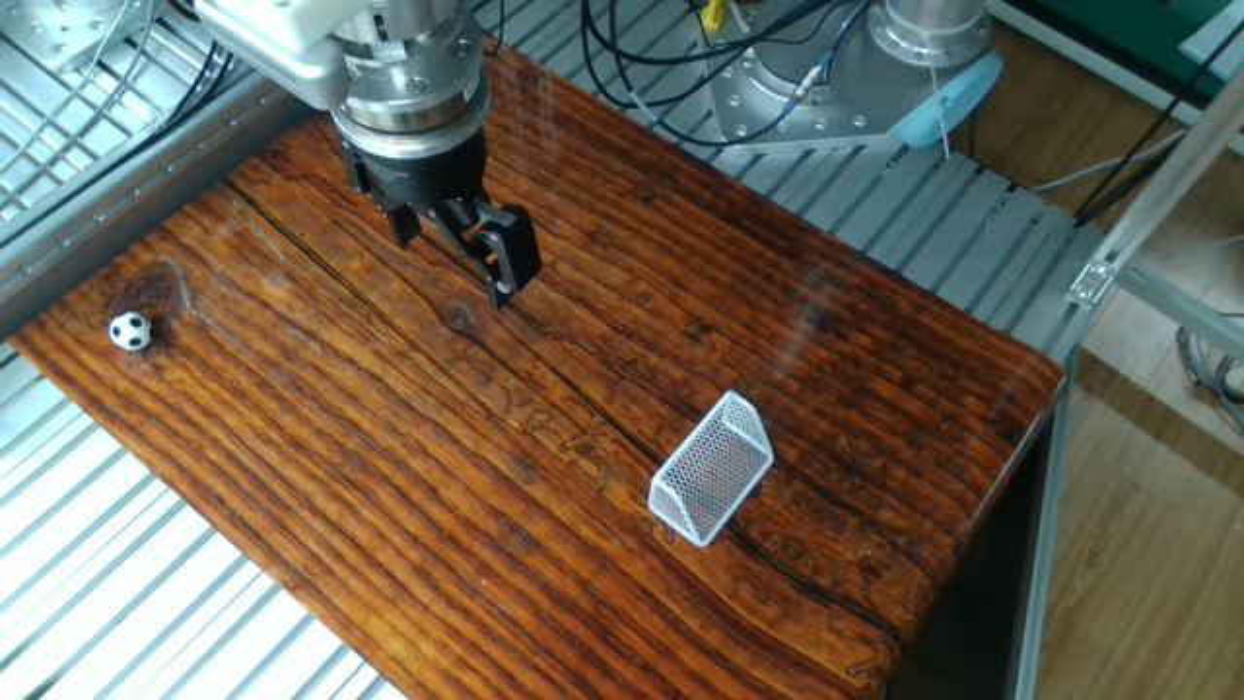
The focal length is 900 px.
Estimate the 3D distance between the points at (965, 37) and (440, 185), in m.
0.537
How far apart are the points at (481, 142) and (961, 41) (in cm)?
50.5
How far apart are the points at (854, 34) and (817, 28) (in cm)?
4.1
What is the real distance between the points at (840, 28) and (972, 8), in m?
0.150
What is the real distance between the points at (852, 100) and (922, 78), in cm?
9.8
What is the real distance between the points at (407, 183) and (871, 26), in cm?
53.7
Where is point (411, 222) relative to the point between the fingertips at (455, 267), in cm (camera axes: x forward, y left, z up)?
0.2, 3.3, 3.3
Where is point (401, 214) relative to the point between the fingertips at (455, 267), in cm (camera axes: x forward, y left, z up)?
-1.2, 3.6, 3.6
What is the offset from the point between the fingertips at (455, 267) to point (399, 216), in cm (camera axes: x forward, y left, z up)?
-1.3, 3.7, 3.5
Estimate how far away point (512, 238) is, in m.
0.549
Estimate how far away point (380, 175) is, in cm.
52.2
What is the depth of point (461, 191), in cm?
53.6
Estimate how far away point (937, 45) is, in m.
0.814
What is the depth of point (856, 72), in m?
0.900
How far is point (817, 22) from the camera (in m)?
0.913
